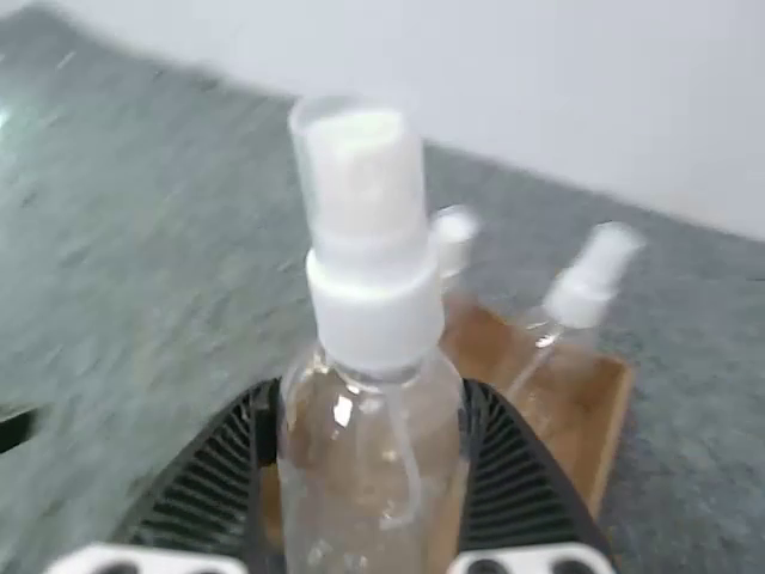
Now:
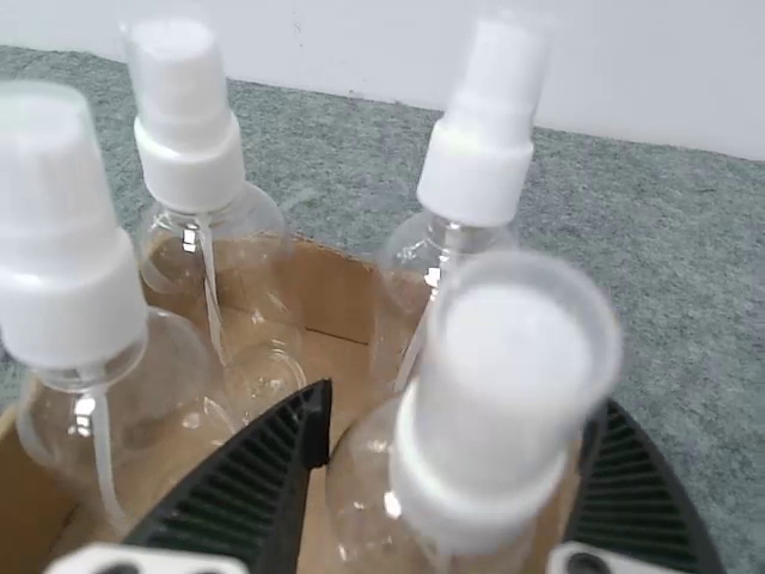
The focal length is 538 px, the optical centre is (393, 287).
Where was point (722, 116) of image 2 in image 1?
out of view
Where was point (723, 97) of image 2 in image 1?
out of view
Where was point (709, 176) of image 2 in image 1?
out of view
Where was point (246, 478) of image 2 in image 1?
on the gripper
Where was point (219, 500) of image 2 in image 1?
on the gripper
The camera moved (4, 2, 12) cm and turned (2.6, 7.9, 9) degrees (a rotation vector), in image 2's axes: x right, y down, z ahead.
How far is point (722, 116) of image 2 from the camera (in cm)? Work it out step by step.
In image 1: out of view, so can't triangulate
Depth by eye ~ 31.4 cm
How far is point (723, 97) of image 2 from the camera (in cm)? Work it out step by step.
In image 1: out of view, so can't triangulate
Depth by eye ~ 30.7 cm
